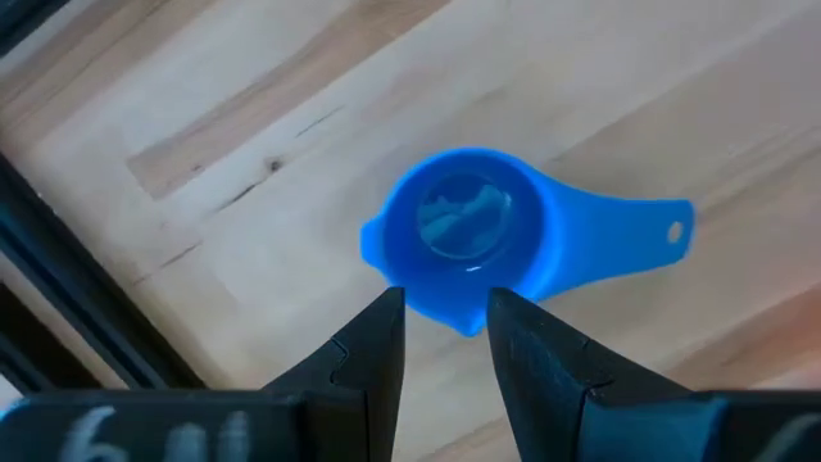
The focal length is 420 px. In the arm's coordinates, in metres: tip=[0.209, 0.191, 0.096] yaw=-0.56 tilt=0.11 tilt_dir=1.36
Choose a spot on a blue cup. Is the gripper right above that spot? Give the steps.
Blue cup: pixel (482, 226)
Spot straight below the gripper: (442, 223)
Offset right in the image ≈ 0.021 m
Offset up in the image ≈ -0.001 m
Image right, in the arm's axes = (cos(yaw), sin(yaw)) = (cos(-0.56), sin(-0.56)) = (0.847, -0.531)
Image up, in the arm's axes = (-sin(yaw), cos(yaw)) = (0.531, 0.847)
Move = offset right × image right + offset up × image up = 0.021 × (0.847, -0.531) + (-0.001) × (0.531, 0.847) = (0.017, -0.012) m
Goal = tip + move = (0.209, 0.191) + (0.017, -0.012) = (0.226, 0.179) m
Length of the move = √(0.017² + (-0.012)²) = 0.021 m
Lined up (within 0.02 m)? 0.021 ≥ 0.02, so no
